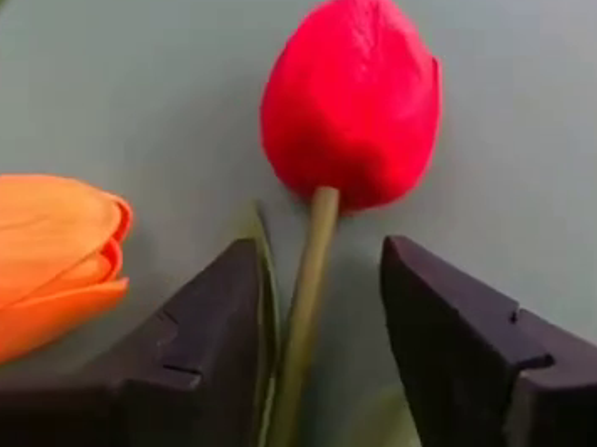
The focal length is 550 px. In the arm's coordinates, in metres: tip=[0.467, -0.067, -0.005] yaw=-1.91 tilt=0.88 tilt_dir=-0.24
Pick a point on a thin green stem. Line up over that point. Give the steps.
Thin green stem: at (313, 268)
Spot straight below the gripper: (334, 262)
Gap right in the picture ≈ -0.003 m
Gap up in the picture ≈ -0.005 m
Picture right, in the arm's axes = (cos(yaw), sin(yaw)) = (cos(-1.91), sin(-1.91)) = (-0.333, -0.943)
Picture up, in the arm's axes = (-sin(yaw), cos(yaw)) = (0.943, -0.333)
Move = gap right × picture right + gap up × picture up = -0.003 × (-0.333, -0.943) + (-0.005) × (0.943, -0.333) = (-0.004, 0.004) m
Target = tip + move = (0.467, -0.067) + (-0.004, 0.004) = (0.463, -0.063) m
Distance to move = √((-0.004)² + 0.004²) = 0.006 m
Lined up to begin with (within 0.02 m)? 0.006 < 0.02, so yes
